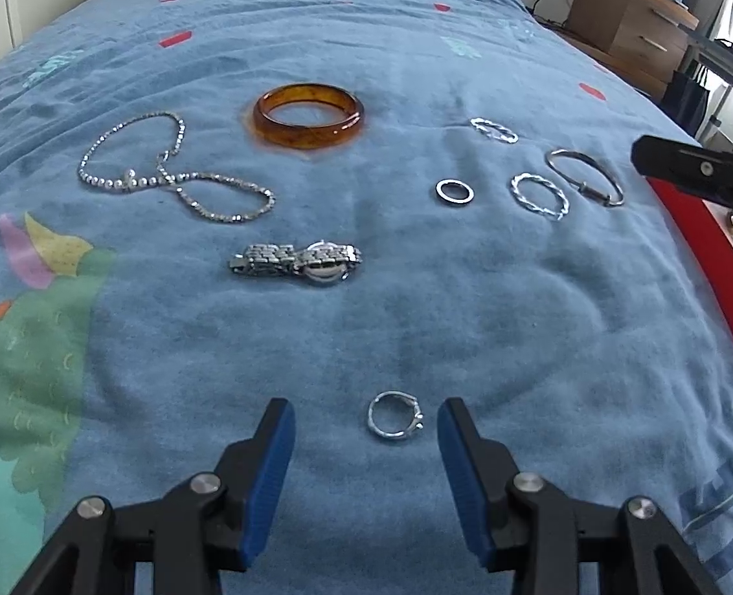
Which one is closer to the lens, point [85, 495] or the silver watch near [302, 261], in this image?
point [85, 495]

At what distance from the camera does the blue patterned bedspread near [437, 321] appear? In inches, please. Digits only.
6.6

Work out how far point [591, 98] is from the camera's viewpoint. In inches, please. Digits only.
16.3

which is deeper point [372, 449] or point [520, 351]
point [520, 351]

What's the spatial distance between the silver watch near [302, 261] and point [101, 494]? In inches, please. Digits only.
5.1

